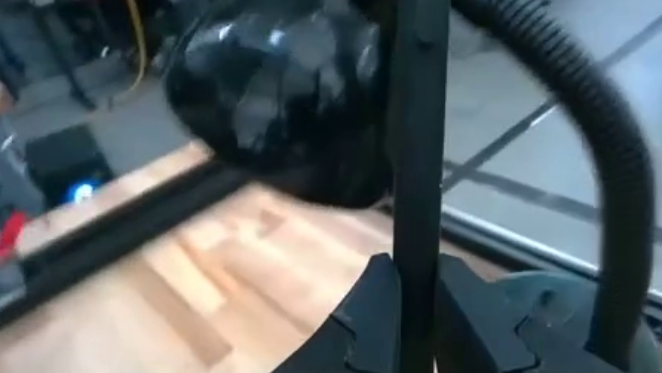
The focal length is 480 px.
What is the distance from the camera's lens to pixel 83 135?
1.909 meters

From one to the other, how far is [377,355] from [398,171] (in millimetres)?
45

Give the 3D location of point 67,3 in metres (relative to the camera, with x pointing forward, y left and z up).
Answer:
(3.739, 1.910, 1.331)

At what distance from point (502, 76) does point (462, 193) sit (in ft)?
3.805

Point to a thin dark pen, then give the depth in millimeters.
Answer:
(419, 112), 95 millimeters

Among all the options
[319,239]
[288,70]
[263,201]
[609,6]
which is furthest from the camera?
[609,6]

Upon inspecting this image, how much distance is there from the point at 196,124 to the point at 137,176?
1.589ft

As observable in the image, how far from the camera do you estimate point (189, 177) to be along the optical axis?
0.596 m

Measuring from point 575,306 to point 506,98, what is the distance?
92.92 inches

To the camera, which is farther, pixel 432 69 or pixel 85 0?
pixel 85 0

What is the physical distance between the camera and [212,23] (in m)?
0.225

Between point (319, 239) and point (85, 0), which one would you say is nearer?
point (319, 239)

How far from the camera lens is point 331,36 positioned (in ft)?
0.669

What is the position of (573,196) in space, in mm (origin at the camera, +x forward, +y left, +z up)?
(1682, -884, -37)

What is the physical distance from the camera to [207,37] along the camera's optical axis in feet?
0.726

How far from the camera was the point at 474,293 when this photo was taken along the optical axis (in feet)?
0.265

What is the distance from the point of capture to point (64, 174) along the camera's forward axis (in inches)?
66.12

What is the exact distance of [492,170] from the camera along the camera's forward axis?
1955 mm

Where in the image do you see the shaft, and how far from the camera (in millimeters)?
(416, 238), 98 millimeters
